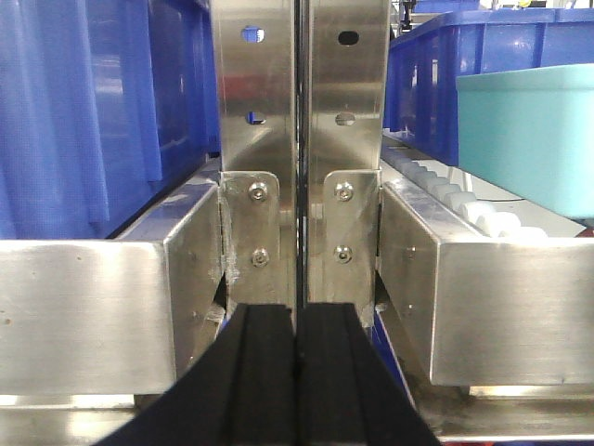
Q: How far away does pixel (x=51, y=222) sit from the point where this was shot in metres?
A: 0.238
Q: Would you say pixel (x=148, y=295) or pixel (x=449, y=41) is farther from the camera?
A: pixel (x=449, y=41)
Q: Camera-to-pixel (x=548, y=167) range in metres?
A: 0.333
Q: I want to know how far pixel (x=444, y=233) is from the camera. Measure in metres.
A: 0.202
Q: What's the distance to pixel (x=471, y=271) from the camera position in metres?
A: 0.194
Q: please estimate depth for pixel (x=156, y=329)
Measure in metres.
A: 0.191
